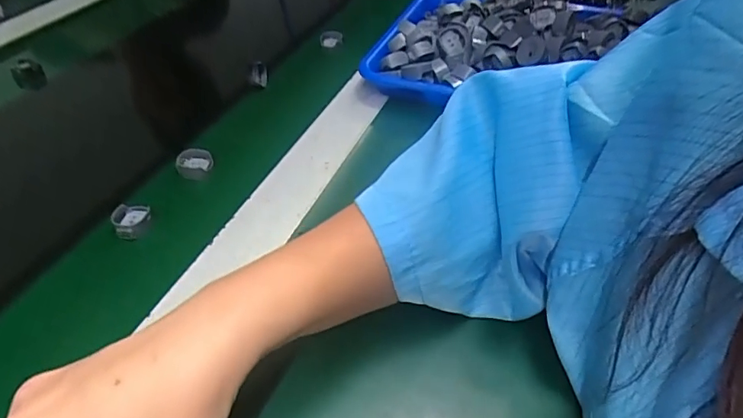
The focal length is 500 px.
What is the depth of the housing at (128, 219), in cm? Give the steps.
Endpoints: (110, 217), (150, 217)
Physical size ≈ 3.0 cm
Size in pixels = 150 - 110 = 40 px
Distance = focal length * physical size / size in pixels = 500 * 3.0 / 40 = 37.5 cm
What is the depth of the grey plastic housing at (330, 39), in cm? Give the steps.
Endpoints: (319, 39), (343, 39)
Physical size ≈ 2.8 cm
Size in pixels = 343 - 319 = 24 px
Distance = focal length * physical size / size in pixels = 500 * 2.8 / 24 = 58.3 cm
